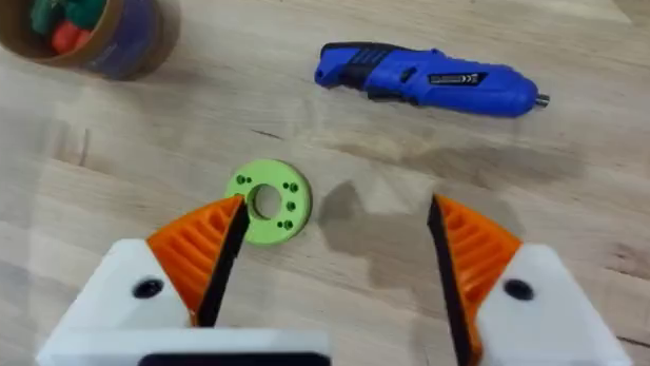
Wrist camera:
lens-to-spot at 26,168 distance - 47.4 cm.
depth reading for the spot at 114,30 - 36.3 cm.
the spot at 270,89 to the spot at 256,127 straight line - 4.4 cm.
the spot at 85,220 depth - 45.9 cm.
lens-to-spot at 590,127 distance - 36.4 cm.
